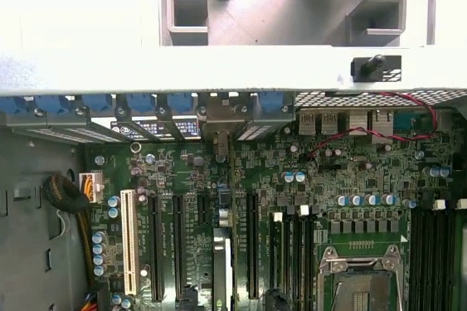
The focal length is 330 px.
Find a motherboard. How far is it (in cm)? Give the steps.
Position in the image: (201, 230)
Opposite edges: (94, 263), (424, 238)
Apparent size = √((424 − 94)² + (263 − 238)²) = 331 px
True size ≈ 28.3 cm
Depth = focal length × true size ÷ apparent size = 330 × 28.3 ÷ 331 = 28.2 cm
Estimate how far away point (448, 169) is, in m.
0.274
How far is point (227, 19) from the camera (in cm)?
27.9
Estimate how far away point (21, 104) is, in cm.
15.3
